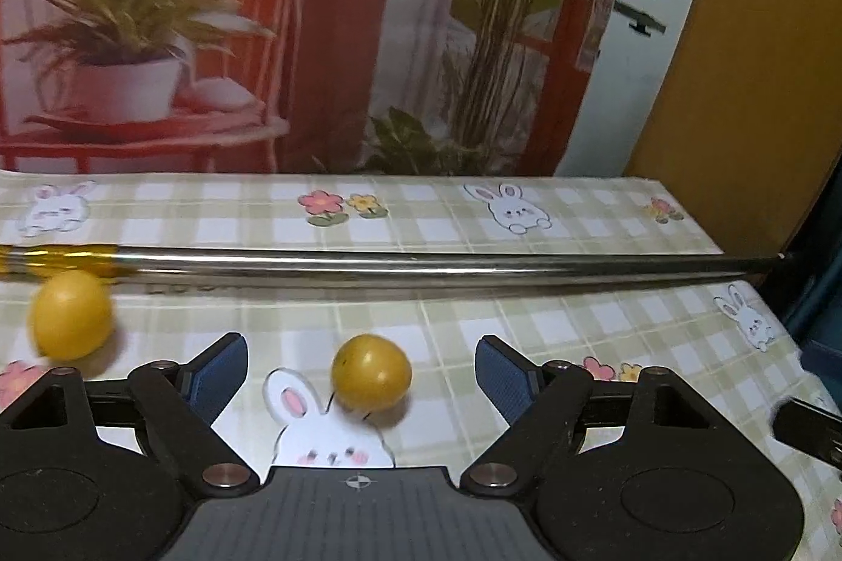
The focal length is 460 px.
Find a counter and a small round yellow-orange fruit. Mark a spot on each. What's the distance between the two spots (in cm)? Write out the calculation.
Counter: pixel (490, 309), depth ≈ 32.9 cm
Small round yellow-orange fruit: pixel (372, 373), depth ≈ 23.4 cm
Difference in the image plane ≈ 9.3 cm
Depth difference = 32.9 - 23.4 = 9.5 cm
Distance = √(difference in the image plane² + depth difference²) = √(9.3² + 9.5²) = 13.3 cm
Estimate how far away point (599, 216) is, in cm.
45.8
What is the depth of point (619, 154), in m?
1.034
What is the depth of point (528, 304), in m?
0.338
